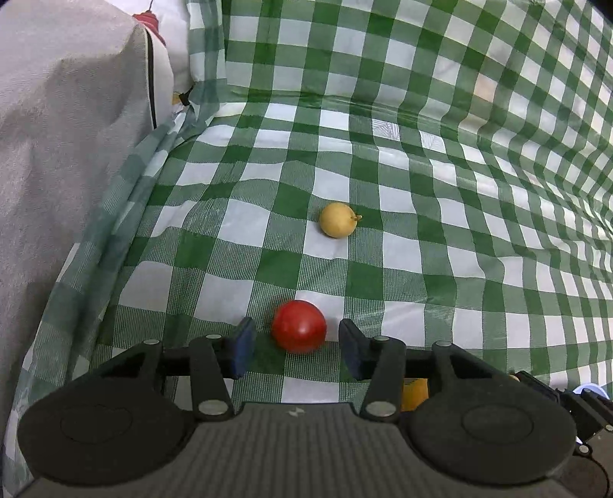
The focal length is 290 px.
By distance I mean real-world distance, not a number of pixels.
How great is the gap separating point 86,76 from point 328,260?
0.21m

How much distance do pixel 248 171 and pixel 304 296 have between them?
117 mm

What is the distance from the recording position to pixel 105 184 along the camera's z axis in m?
0.17

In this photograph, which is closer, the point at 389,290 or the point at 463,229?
the point at 389,290

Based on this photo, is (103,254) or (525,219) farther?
(525,219)

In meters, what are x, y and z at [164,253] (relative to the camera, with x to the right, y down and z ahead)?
(-0.089, -0.001, 0.173)

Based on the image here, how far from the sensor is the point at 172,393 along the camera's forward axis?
126 millimetres

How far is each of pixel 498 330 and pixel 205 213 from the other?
9.58 inches

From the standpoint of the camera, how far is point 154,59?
170mm

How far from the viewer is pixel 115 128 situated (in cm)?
17.0

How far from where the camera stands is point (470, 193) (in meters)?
0.26

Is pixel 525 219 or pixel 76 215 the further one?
pixel 525 219

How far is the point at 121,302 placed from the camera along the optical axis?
0.496 feet

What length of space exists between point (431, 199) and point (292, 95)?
0.19 metres

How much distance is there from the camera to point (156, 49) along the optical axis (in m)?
0.16

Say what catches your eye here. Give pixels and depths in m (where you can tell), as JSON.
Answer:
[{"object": "small yellow fruit", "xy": [337, 220], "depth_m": 0.194}, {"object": "orange fruit", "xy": [414, 394]}, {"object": "red round fruit", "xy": [299, 326], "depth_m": 0.137}]

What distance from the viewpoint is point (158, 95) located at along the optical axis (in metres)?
0.21

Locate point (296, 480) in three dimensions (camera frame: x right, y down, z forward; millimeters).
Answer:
(-1, 41, 40)
